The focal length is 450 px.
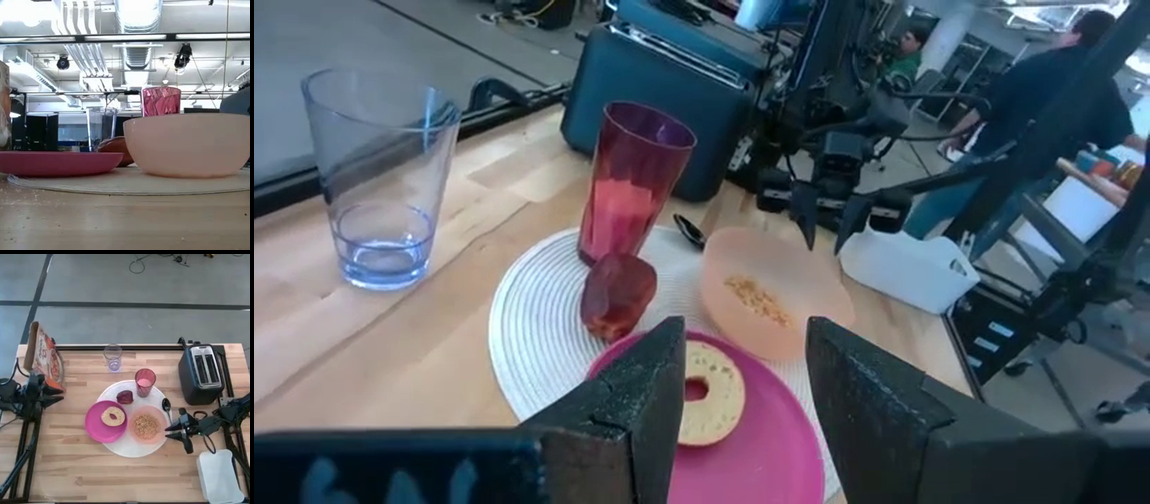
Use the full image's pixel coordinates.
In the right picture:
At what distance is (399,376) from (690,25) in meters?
1.06

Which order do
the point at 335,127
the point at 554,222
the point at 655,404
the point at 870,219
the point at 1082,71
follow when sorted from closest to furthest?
1. the point at 655,404
2. the point at 335,127
3. the point at 554,222
4. the point at 870,219
5. the point at 1082,71

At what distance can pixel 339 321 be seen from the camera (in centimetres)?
32.5

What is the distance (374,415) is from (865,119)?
0.55 meters

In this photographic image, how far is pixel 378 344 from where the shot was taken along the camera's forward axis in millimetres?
323

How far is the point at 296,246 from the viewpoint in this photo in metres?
0.36

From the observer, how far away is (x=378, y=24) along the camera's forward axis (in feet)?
9.16

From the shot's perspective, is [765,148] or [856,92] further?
[765,148]

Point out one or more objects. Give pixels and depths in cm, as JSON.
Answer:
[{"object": "plate", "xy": [772, 434], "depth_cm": 38.4}]

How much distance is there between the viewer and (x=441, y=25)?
317.4cm

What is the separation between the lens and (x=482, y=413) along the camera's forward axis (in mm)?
312

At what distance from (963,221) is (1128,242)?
291 mm

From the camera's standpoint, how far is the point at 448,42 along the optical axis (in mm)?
2991

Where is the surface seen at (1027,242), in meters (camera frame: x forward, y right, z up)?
(3.799, 2.720, 0.113)

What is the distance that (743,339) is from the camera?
0.46 m

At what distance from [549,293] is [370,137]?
19.0 centimetres

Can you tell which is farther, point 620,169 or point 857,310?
point 857,310

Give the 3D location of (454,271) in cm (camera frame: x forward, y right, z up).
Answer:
(40.2, -22.4, -1.3)
